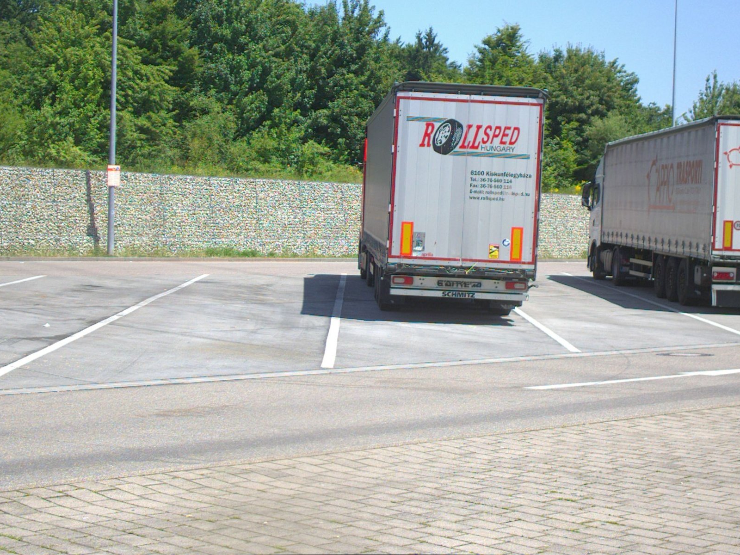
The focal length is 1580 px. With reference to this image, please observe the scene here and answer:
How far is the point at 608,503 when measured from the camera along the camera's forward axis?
8.58m

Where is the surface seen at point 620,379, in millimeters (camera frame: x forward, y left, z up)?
(17884, -2832, -1135)

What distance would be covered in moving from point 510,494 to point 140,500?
6.74 feet

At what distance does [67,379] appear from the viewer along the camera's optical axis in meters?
16.9

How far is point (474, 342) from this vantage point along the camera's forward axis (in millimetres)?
23433

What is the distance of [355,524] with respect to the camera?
7821 millimetres

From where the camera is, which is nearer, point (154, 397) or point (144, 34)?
point (154, 397)

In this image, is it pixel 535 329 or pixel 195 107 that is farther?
pixel 195 107

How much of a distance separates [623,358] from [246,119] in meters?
36.3

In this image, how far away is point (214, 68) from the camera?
5558 centimetres

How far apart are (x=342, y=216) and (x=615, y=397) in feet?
133

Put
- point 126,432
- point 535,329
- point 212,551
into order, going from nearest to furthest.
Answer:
point 212,551 < point 126,432 < point 535,329

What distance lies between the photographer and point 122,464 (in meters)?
10.3

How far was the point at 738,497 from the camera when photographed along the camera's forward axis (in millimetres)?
8823

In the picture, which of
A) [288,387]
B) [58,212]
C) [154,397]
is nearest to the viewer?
[154,397]

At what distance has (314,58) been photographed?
58923 millimetres

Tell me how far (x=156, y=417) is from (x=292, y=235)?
40.5 m

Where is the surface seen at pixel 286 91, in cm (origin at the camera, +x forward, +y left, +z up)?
(5736, 302, 668)

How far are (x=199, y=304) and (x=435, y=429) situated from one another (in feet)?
52.8

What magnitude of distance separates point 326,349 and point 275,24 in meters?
38.1

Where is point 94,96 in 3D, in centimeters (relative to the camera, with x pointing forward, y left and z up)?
(5105, 888, 578)

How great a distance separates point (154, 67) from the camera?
176ft
